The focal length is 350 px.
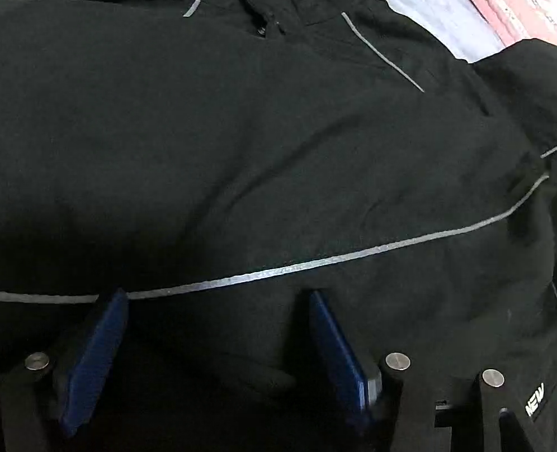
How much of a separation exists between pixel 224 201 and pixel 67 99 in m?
0.07

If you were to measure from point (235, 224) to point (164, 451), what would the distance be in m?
0.09

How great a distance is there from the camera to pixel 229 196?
129 millimetres

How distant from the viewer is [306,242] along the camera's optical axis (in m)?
0.14

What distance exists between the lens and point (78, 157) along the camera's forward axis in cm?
10.7

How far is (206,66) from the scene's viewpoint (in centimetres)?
13.8

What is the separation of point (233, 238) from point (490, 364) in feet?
0.54

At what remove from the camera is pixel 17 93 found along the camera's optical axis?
98 mm

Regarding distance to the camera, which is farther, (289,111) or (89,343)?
(289,111)

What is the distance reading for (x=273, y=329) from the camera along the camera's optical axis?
12.2 centimetres

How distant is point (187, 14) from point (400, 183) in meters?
0.14

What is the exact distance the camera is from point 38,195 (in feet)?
0.32

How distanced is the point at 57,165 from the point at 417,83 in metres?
0.25

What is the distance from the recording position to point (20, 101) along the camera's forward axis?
98 millimetres

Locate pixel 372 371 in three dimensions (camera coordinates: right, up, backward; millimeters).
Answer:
(24, -35, -77)

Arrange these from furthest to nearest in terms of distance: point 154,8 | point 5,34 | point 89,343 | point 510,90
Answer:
1. point 510,90
2. point 154,8
3. point 5,34
4. point 89,343

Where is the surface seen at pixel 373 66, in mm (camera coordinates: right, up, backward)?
(69, 108, -215)

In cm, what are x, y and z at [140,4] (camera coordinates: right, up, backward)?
(-7.1, 11.9, -14.7)

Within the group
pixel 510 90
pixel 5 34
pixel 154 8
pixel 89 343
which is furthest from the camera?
pixel 510 90

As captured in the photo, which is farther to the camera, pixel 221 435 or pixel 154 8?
pixel 154 8

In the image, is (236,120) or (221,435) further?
(236,120)

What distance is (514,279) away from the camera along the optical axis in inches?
7.49

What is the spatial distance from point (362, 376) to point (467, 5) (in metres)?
0.72
